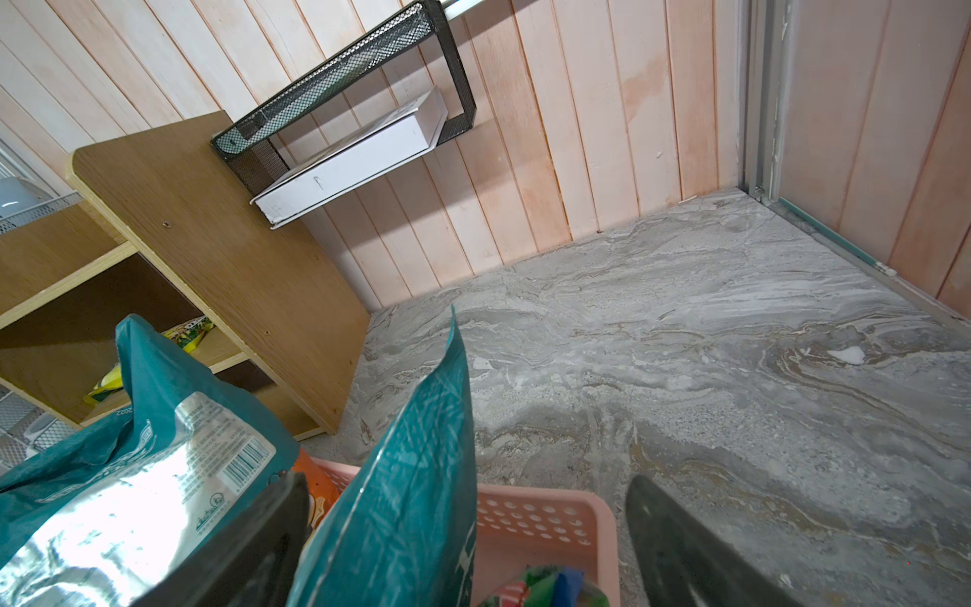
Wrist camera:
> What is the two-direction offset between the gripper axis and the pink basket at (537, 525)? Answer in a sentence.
To line the gripper up with the pink basket at (537, 525) in its own frame, it should move 54 mm right and 177 mm down.
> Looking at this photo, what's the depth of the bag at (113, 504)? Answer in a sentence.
In camera coordinates, the bag at (113, 504) has a depth of 183 mm.
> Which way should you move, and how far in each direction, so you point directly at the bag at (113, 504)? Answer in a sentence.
Centering the claw on the bag at (113, 504) means moving it 191 mm left and 87 mm down.
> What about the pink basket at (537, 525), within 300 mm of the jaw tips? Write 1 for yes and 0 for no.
1
